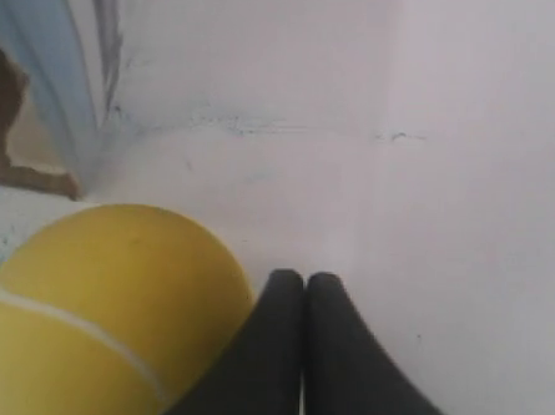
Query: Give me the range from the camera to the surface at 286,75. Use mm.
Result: ~192 millimetres.
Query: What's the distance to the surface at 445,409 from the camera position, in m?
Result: ~0.182 metres.
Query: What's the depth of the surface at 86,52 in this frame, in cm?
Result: ~11.9 centimetres.
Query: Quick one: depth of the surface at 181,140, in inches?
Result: ~7.1 inches.
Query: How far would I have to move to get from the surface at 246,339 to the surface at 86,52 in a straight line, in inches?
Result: ~2.6 inches.
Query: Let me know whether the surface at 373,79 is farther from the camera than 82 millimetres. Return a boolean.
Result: True
